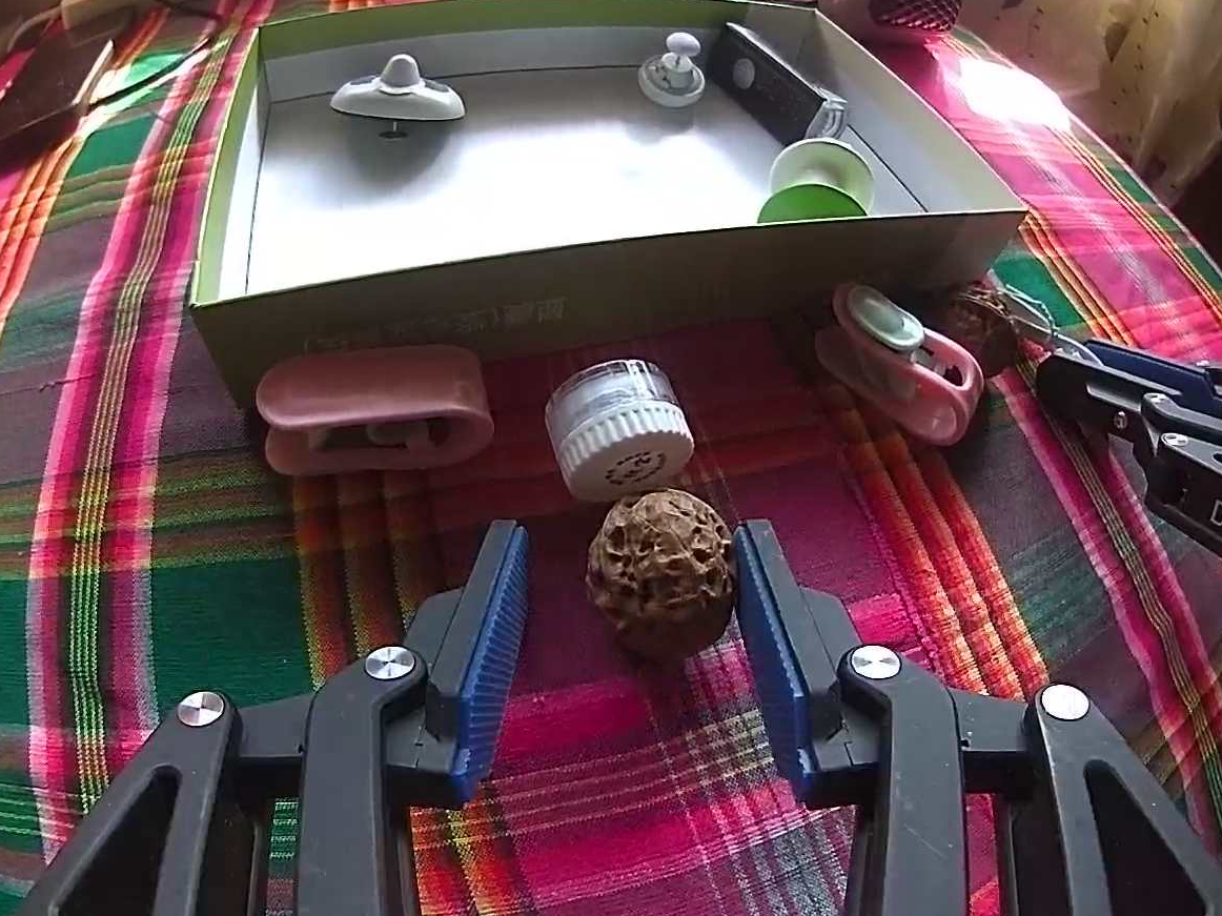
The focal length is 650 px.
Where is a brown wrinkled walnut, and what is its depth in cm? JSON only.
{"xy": [660, 558], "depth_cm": 10.7}
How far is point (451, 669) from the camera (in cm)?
7.6
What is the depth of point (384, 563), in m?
0.12
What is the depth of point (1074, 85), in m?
0.58
